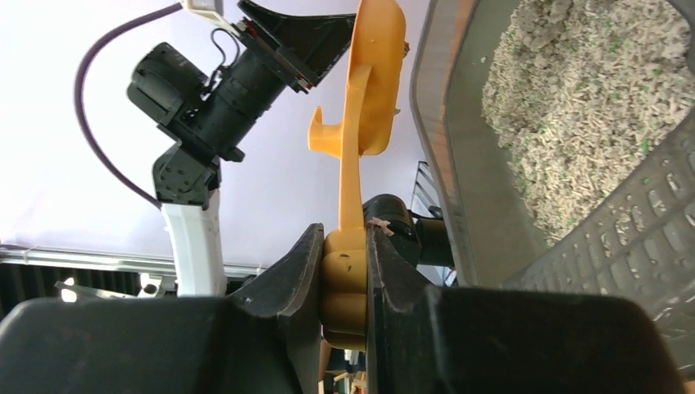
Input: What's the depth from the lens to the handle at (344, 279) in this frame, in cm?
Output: It's about 11.3 centimetres away.
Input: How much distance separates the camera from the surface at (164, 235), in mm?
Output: It's roughly 799 millimetres from the lens.
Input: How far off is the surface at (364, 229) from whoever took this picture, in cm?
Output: It's about 13.3 centimetres away.
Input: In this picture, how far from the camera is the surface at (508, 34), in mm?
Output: Roughly 366 millimetres from the viewpoint.
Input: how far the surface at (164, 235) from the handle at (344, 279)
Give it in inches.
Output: I get 31.6 inches.
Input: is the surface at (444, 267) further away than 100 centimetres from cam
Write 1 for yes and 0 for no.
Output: 0
